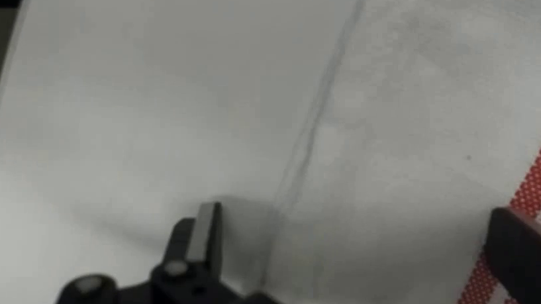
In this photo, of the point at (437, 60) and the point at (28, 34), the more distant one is the point at (28, 34).
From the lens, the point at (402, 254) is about seven inches away.
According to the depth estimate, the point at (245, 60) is seven inches from the camera.
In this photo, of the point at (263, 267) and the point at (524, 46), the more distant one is the point at (263, 267).
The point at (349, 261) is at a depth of seven inches.
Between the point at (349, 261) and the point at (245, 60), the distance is three inches.
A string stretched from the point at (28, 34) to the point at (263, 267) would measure five inches.
